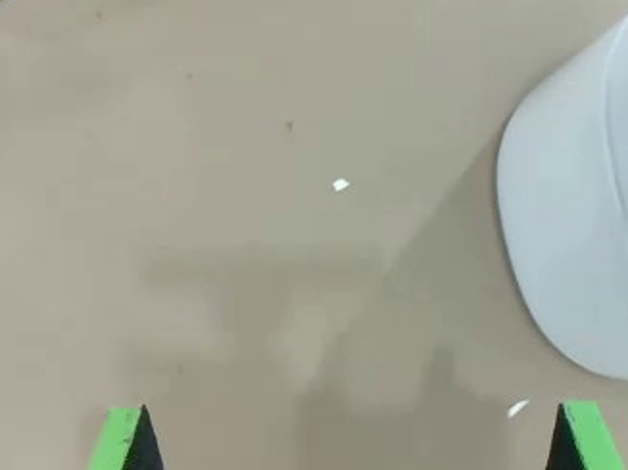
Depth reading at the spot at 235,407? No need to be exact. 10 inches
Give the depth of the spot at 169,121 relative to the camera. No need to be exact. 10 inches
Could you estimate how far the spot at 10,217 is from the camera? No need to be exact. 10 inches
I'd like the distance from the camera to the spot at 300,35. No need to be exact. 10 inches
